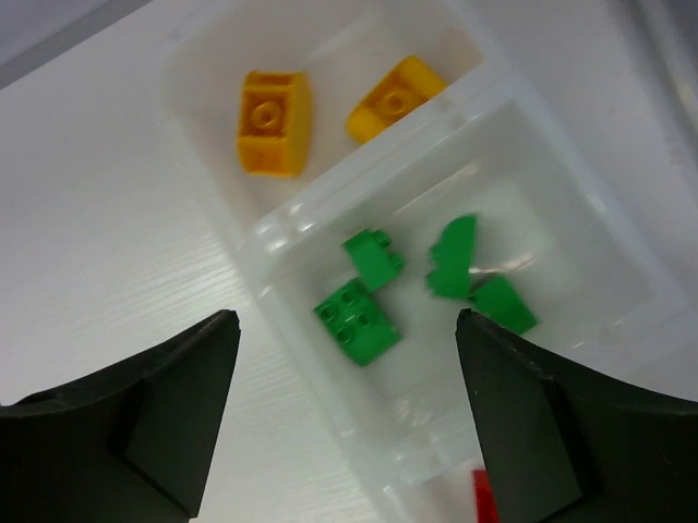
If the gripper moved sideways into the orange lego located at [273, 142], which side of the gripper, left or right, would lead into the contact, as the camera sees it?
left
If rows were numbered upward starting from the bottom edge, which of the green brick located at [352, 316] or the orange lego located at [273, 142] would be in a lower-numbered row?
the green brick
